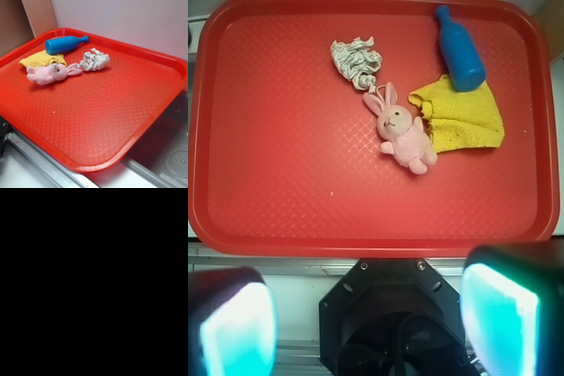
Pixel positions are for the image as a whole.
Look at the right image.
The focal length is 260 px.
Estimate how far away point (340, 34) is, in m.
0.293
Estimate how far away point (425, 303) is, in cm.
22.4
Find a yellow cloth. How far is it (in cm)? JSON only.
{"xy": [462, 121], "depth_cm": 27.0}
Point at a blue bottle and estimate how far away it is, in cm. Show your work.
Location: (460, 51)
Opposite edges: (442, 53), (472, 42)
Apparent size = sqrt((472 - 442)^2 + (53 - 42)^2) = 32 px
True size ≈ 3.3 cm
Depth = focal length * true size / apparent size = 260 * 3.3 / 32 = 26.8 cm
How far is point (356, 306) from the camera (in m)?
0.242
